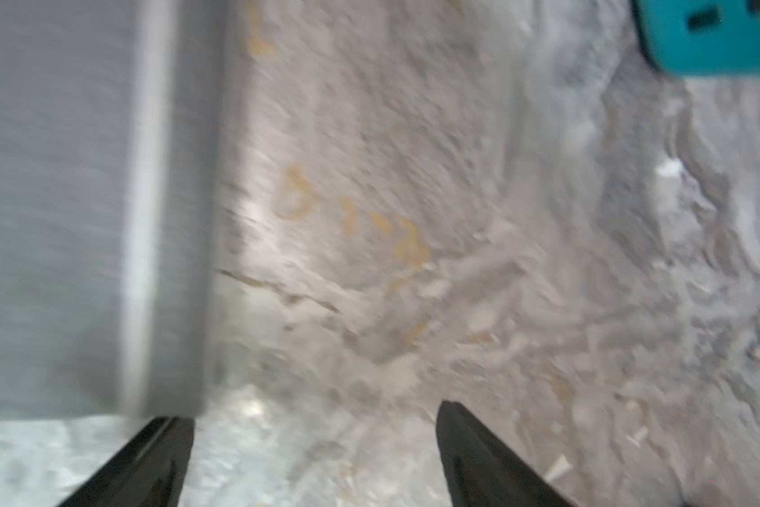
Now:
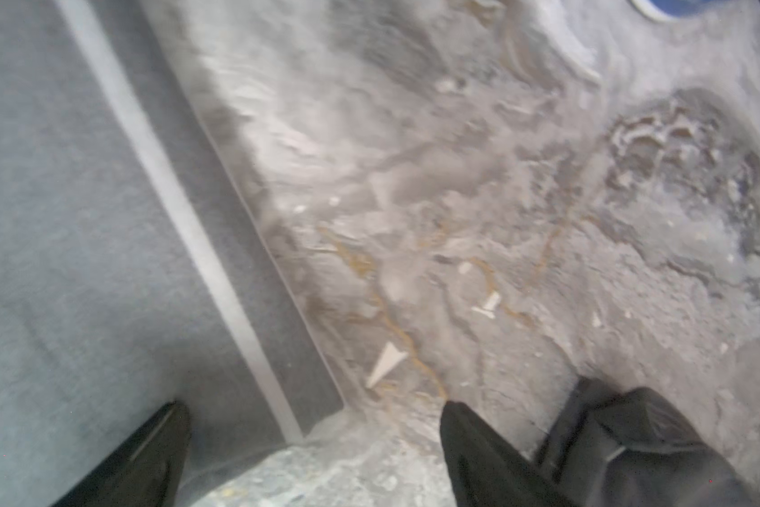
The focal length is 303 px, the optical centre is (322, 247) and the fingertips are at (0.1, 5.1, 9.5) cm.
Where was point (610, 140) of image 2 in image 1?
[758, 320]
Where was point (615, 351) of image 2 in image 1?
[714, 486]
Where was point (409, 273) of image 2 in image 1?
[592, 404]
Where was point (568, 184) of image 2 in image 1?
[720, 350]
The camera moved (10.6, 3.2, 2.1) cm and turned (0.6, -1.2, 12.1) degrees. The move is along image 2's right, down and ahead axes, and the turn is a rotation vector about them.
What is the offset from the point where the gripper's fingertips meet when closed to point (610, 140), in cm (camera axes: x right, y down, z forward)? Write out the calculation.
Match in image 1: (758, 320)
Lens distortion: small
Corrected for the turn = (758, 320) rotated by (-0.6, 1.2, -12.1) degrees = (785, 229)
Disparity in x = 785 - 610 = 175 px
Pixels from centre = 785 - 322 = 463 px
Depth = (focal length · move right - pixels from centre · move ahead) / disparity = (303 · 10.6 - 463 · 2.1) / 175 = (3211.8 - 972.3) / 175 = 2239.5 / 175 = 12.8 cm
Right of the camera ≈ 12.3 cm
Down from the camera ≈ -4.3 cm
From the fingertips = (right, down, depth) - fingertips = (12.3, -4.3, 12.8) - (0.1, 5.1, 9.5) = (12.2, -9.4, 3.3) cm
Between the fingers? no
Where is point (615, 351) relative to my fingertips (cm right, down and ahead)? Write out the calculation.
Match in image 1: (714, 486)
Lens distortion: small
Corrected for the turn = (714, 486) rotated by (-0.6, 1.2, -12.1) degrees = (778, 407)
Disparity in x = 778 - 615 = 163 px
Pixels from centre = 778 - 322 = 456 px
Depth = (focal length · move right - pixels from centre · move ahead) / disparity = (303 · 10.6 - 456 · 2.1) / 163 = (3211.8 - 957.6) / 163 = 2254.2 / 163 = 13.8 cm
Right of the camera ≈ 13.4 cm
Down from the camera ≈ 4.4 cm
From the fingertips = (right, down, depth) - fingertips = (13.4, 4.4, 13.8) - (0.1, 5.1, 9.5) = (13.3, -0.7, 4.3) cm
Between the fingers? no
